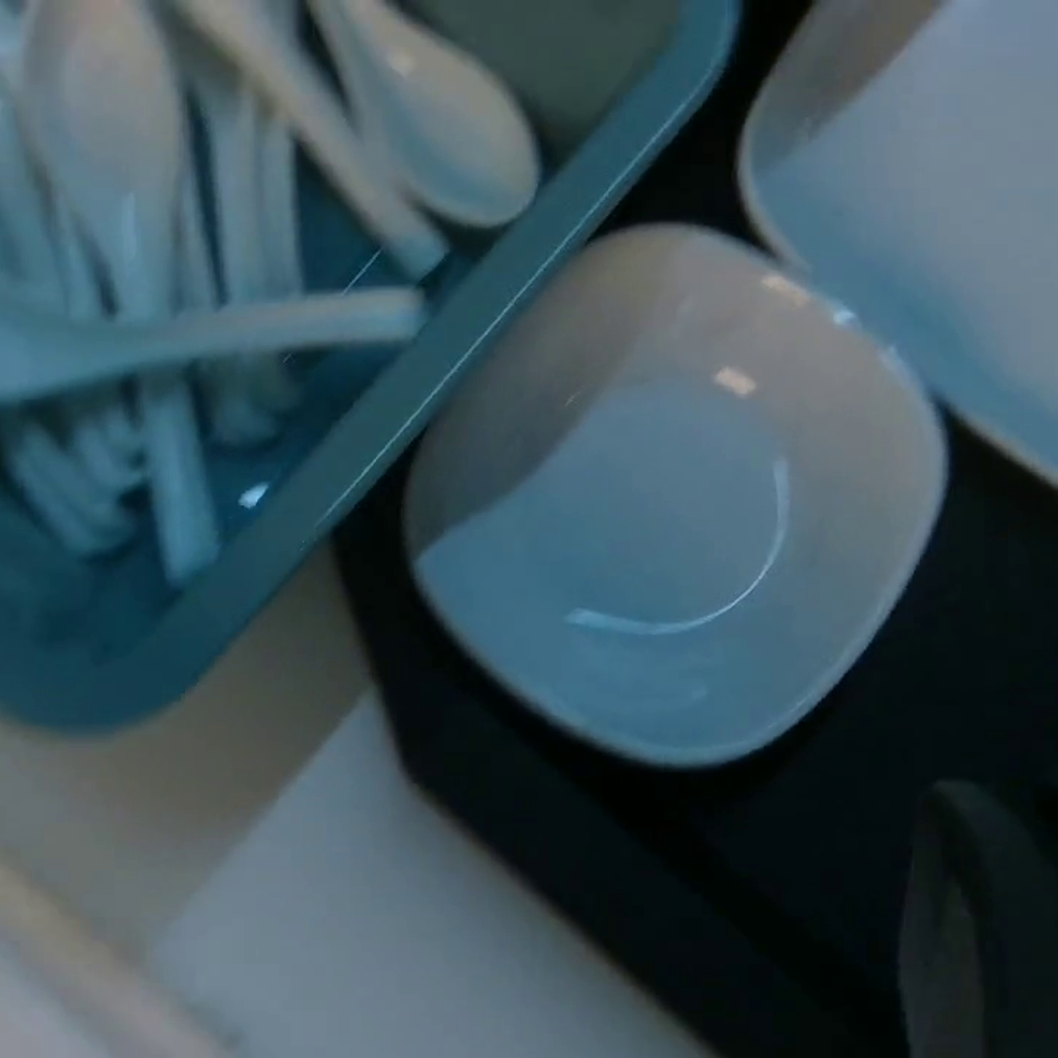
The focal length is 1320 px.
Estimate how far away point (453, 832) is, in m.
0.354
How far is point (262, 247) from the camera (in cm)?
37.4
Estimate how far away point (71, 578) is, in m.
0.348
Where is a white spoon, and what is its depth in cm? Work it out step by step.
Position in the image: (435, 108)
Edges: (369, 147), (470, 55)
Apparent size = √((470 - 369)² + (147 - 55)²) = 137 px
Real size ≈ 3.9 cm
Depth = focal length · real size / apparent size = 1320 · 3.9 / 137 = 37.6 cm
